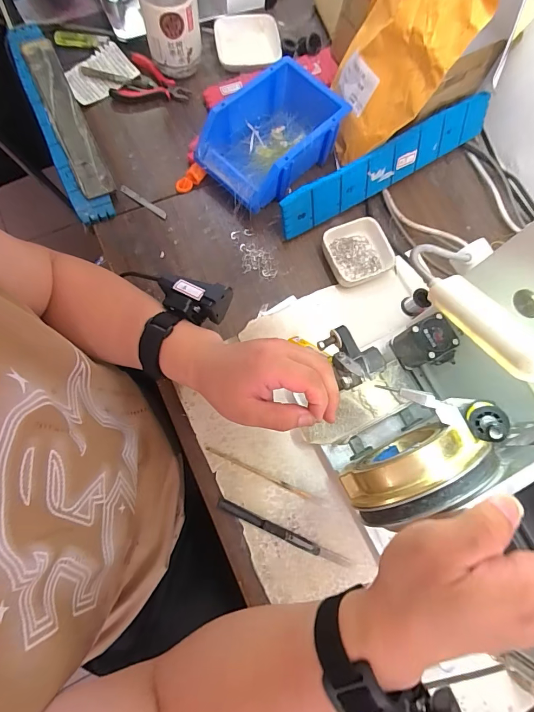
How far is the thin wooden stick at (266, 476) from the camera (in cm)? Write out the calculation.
Edges: (206, 447), (313, 499)
True size parallel to the image plane ≈ 14.2 cm
Apparent size = √((313 − 206)² + (499 − 447)²) = 119 px
Focal length ≈ 390 px
Distance from the camera = focal length × true size ÷ apparent size = 390 × 14.2 ÷ 119 = 46.5 cm
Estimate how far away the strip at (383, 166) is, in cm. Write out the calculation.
Edges: (281, 221), (486, 110)
True size parallel to the image plane ≈ 32.7 cm
Apparent size = √((486 − 281)² + (221 − 110)²) = 233 px
Distance from the camera = focal length × true size ÷ apparent size = 390 × 32.7 ÷ 233 = 54.7 cm
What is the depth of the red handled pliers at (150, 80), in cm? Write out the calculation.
Edges: (109, 93), (190, 93)
True size parallel to the image plane ≈ 12.2 cm
Apparent size = 190 − 109 = 81 px
Distance from the camera = focal length × true size ÷ apparent size = 390 × 12.2 ÷ 81 = 58.7 cm
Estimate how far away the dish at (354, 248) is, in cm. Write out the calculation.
Edges: (328, 264), (386, 237)
True size parallel to the image plane ≈ 8.8 cm
Apparent size = √((386 − 328)² + (264 − 237)²) = 64 px
Distance from the camera = focal length × true size ÷ apparent size = 390 × 8.8 ÷ 64 = 53.6 cm
